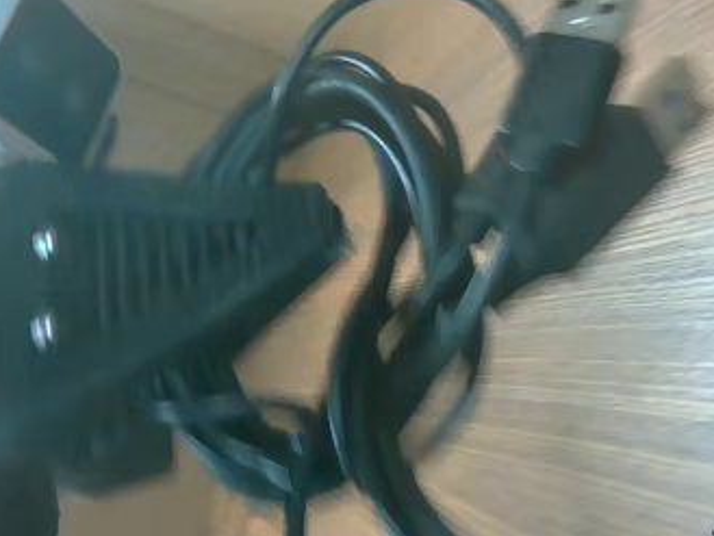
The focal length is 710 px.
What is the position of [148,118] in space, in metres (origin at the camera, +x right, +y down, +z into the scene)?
(-0.280, -0.203, 0.961)

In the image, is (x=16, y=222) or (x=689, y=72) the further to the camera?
(x=689, y=72)

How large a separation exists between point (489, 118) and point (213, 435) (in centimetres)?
33.7

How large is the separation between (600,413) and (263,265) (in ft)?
0.601

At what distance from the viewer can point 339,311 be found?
2.056 ft

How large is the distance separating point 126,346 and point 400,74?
0.533 m

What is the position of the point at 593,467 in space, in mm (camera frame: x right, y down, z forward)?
(94, 79, 277)

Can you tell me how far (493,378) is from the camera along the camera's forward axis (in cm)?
36.3

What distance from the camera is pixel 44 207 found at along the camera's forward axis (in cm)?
15.9

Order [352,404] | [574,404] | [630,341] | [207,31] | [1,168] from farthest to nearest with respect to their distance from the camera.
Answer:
[207,31], [574,404], [630,341], [1,168], [352,404]

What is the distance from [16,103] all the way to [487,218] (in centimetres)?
13.6

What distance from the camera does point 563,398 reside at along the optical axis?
0.304m

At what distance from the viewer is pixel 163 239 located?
156 mm

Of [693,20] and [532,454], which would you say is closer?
[693,20]

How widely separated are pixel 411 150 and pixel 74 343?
79mm

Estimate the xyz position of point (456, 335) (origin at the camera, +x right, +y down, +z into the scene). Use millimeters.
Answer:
(19, 13, 133)

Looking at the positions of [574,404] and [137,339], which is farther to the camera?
[574,404]

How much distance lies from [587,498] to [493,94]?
0.262m

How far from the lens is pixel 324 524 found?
1.760ft

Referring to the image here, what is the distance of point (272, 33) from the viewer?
945 millimetres

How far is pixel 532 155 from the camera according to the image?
120 millimetres

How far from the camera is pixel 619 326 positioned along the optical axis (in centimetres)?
28.1

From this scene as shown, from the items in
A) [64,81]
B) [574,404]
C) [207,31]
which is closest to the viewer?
[64,81]
